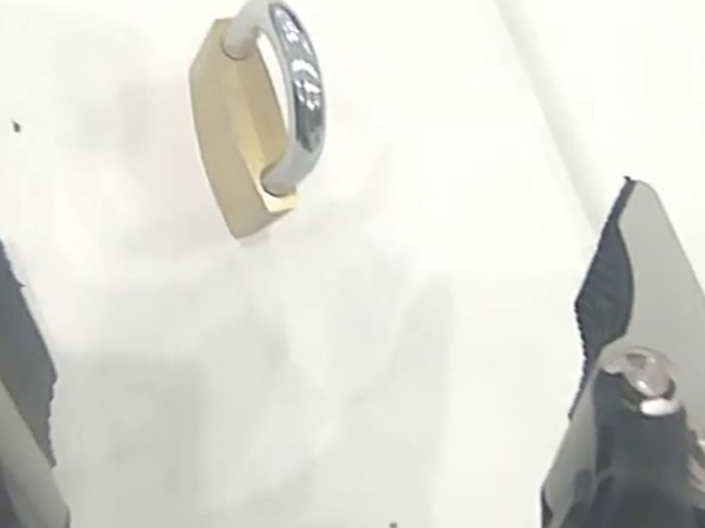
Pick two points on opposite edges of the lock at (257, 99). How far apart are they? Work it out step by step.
Physical size ≈ 4.6 cm
Opposite edges: (239, 12), (282, 214)
Apparent size = sqrt((282 - 239)^2 + (214 - 12)^2) = 207 px
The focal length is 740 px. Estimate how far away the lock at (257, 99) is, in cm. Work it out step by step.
Distance = focal length * physical size / apparent size = 740 * 4.6 / 207 = 16.4 cm
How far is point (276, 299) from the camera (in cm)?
18.4
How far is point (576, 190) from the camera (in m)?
0.220
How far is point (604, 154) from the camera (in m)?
0.226
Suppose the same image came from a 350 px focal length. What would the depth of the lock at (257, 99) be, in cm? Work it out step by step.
Distance = focal length * physical size / apparent size = 350 * 4.6 / 207 = 7.8 cm
